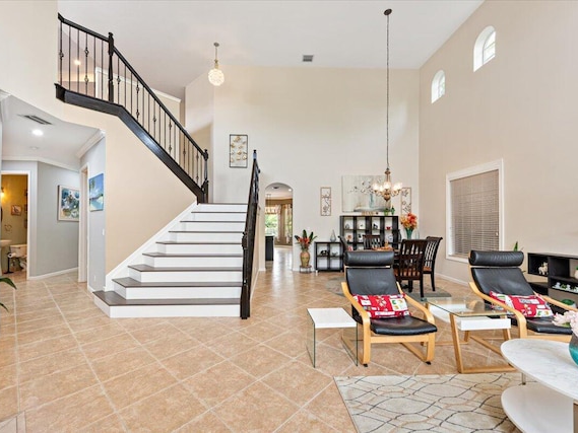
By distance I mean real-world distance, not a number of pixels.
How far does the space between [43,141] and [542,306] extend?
7.62m

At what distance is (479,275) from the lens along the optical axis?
3.28 metres

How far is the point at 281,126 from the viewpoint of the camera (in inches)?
291

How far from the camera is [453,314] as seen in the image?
2.58 m

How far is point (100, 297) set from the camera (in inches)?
157

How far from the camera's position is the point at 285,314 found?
3868 mm

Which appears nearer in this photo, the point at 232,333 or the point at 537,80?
the point at 232,333

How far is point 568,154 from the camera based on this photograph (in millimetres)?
3870

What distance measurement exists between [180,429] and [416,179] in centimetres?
743

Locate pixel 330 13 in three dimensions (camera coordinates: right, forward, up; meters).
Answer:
(0.81, 5.59, 4.00)

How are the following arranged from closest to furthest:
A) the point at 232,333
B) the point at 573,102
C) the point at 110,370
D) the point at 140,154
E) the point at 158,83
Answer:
the point at 110,370, the point at 232,333, the point at 573,102, the point at 140,154, the point at 158,83

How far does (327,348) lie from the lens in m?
2.90

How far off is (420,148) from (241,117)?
15.6 ft

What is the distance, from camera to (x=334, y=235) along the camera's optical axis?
24.1ft

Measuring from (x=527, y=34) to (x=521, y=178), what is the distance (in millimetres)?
2219

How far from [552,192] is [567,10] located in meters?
2.42

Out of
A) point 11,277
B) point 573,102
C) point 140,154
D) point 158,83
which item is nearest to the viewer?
point 573,102

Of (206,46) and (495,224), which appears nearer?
(495,224)

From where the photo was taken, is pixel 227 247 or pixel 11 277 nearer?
pixel 227 247

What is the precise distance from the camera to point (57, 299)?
14.9ft

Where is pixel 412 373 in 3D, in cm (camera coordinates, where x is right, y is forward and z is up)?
(105, 243, -134)

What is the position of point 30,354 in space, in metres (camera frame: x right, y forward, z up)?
(-2.51, 2.66, -1.34)

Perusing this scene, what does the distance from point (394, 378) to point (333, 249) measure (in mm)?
5080
